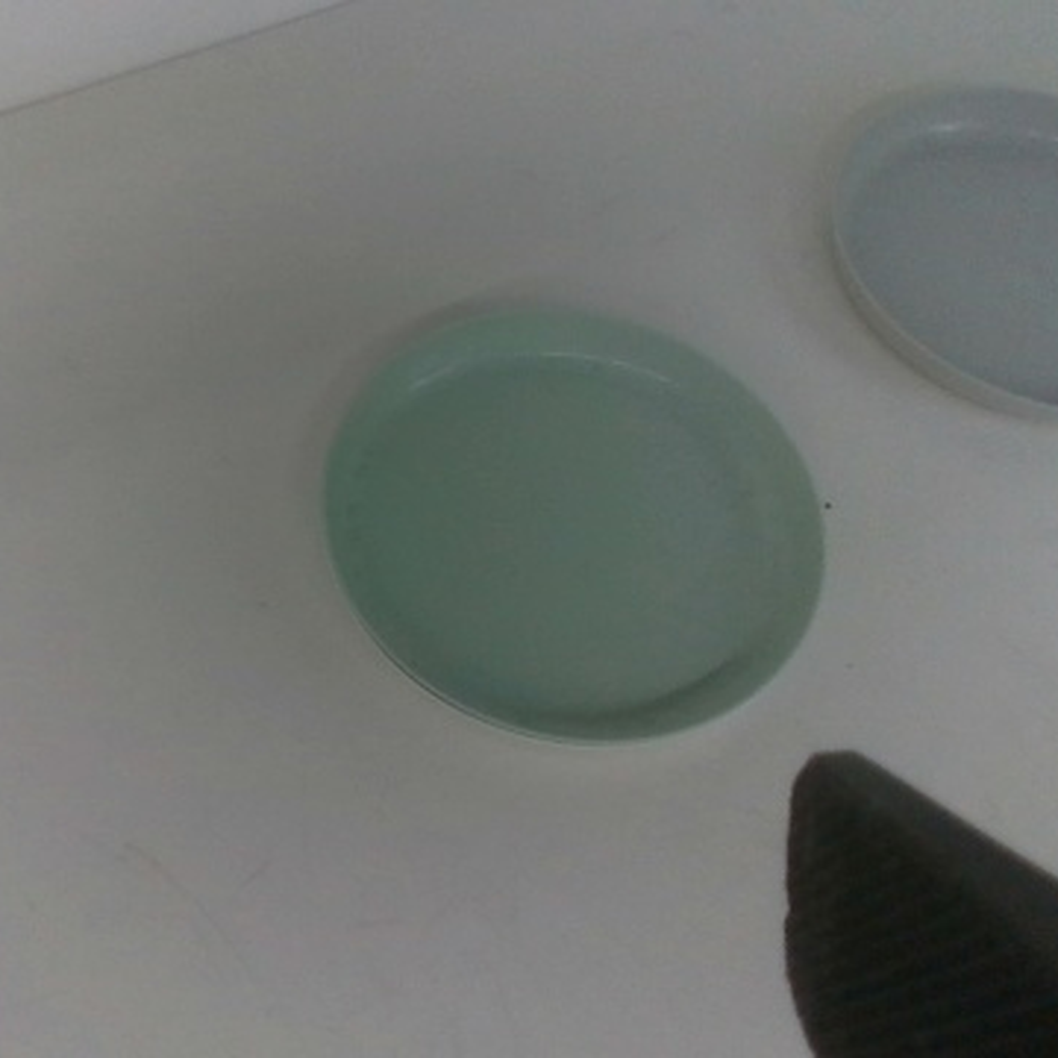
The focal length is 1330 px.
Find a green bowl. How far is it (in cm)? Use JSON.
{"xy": [577, 521], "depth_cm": 52.2}
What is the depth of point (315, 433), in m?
0.54
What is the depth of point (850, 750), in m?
0.47
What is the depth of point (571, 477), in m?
0.53
